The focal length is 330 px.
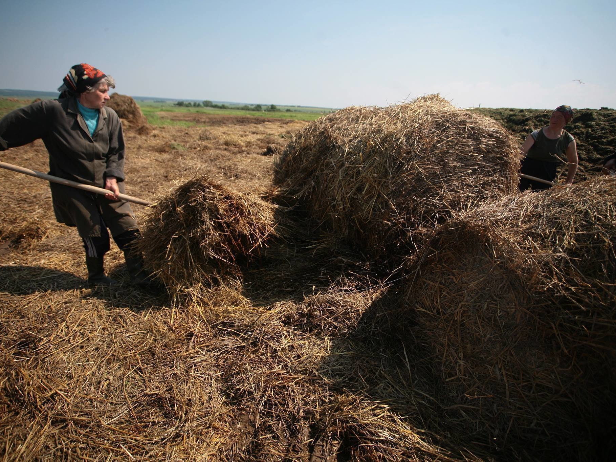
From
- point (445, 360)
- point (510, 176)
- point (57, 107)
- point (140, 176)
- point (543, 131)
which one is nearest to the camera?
point (445, 360)

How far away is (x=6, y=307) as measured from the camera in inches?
115

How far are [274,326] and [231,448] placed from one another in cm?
101

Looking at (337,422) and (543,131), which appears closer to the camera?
(337,422)

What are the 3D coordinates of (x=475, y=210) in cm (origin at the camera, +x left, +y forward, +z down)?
(-132, 263, -16)

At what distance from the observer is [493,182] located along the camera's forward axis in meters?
3.55

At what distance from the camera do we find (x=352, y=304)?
3032 millimetres

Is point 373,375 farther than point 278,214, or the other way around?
point 278,214

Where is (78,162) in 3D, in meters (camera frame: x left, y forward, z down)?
(2.24, 3.10, -0.67)

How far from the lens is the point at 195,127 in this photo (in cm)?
1868

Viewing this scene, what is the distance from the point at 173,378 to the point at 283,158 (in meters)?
3.32

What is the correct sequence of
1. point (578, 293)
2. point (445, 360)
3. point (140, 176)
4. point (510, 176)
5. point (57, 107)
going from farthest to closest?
point (140, 176)
point (510, 176)
point (57, 107)
point (445, 360)
point (578, 293)

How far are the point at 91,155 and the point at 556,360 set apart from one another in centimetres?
410

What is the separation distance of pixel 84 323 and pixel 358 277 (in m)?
2.62

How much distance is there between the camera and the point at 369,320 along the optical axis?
115 inches

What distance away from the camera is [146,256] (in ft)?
10.8

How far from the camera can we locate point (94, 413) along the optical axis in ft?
7.04

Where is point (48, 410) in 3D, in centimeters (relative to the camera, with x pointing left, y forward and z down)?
(174, 212, 120)

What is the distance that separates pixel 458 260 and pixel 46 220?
5857 millimetres

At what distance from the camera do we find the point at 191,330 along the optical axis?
2894 millimetres

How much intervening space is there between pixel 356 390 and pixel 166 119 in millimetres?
28298

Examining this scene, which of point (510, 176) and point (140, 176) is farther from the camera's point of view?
point (140, 176)

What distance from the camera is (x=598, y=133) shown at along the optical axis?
877 cm
